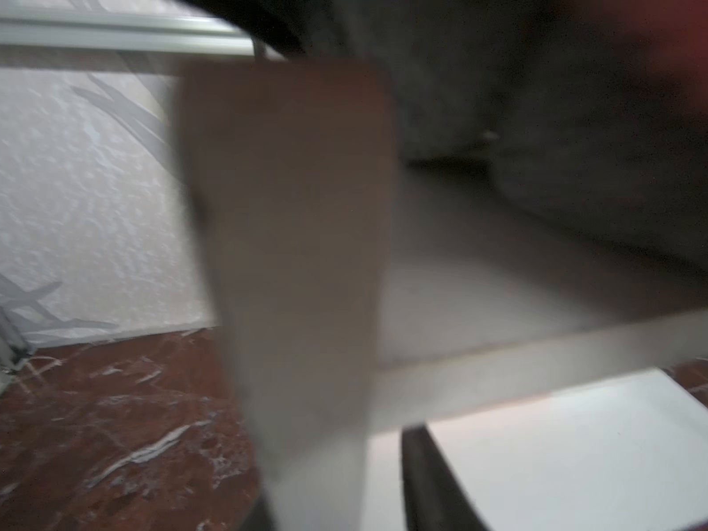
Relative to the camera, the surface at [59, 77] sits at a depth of 33.8 centimetres.
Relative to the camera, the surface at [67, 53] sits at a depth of 32.9 centimetres.
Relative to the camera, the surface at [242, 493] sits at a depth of 32.4 centimetres.
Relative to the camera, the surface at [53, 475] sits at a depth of 33.6 centimetres.
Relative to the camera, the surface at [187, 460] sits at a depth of 34.9 centimetres.
